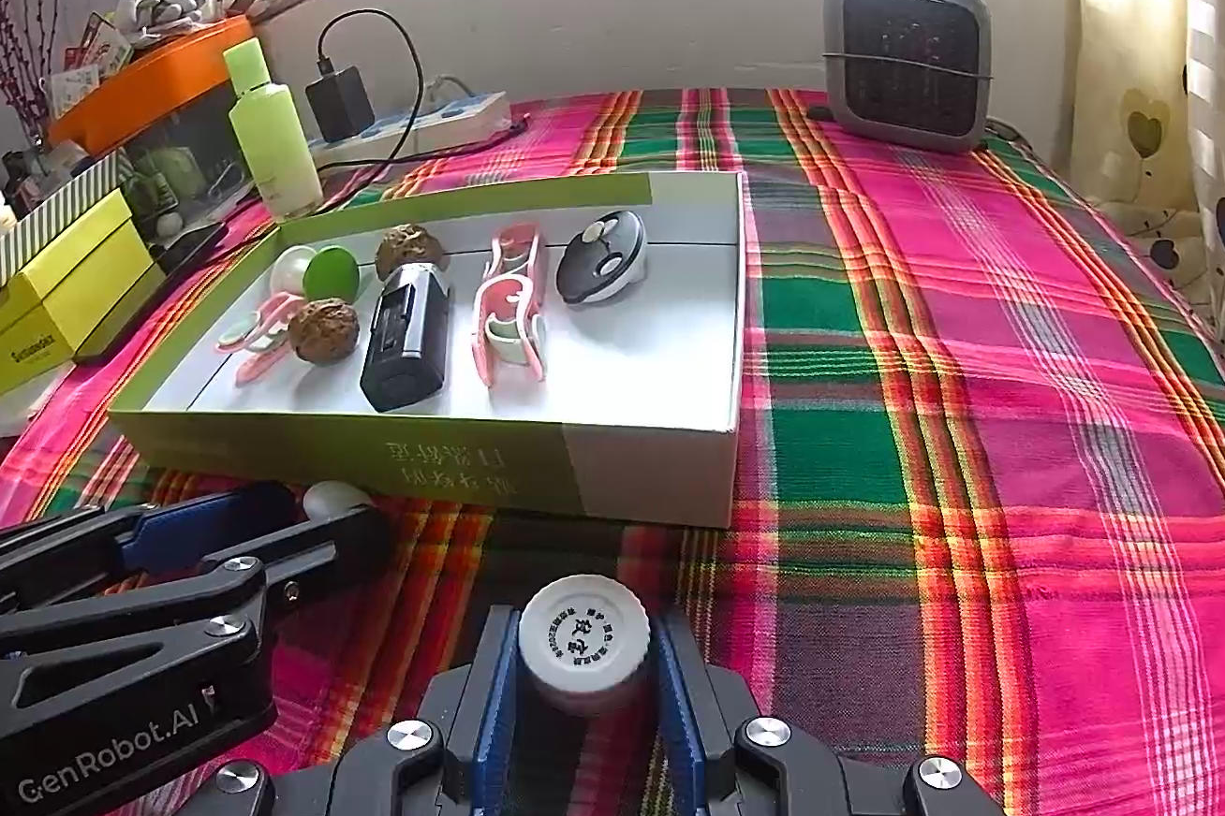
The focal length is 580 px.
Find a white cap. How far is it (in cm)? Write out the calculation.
Pixel: (582, 635)
Endpoints: (574, 713), (591, 574)
Apparent span = sqrt((591 - 574)^2 + (713 - 574)^2) = 140 px
Real span: about 2.9 cm
Distance from the camera = focal length * real span / apparent span = 580 * 2.9 / 140 = 12.0 cm
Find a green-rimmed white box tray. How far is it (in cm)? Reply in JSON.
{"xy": [628, 429], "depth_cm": 12.3}
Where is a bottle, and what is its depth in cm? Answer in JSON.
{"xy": [264, 116], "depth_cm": 31.3}
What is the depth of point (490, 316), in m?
0.200
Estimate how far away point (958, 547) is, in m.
0.126
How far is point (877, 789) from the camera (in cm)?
6.8
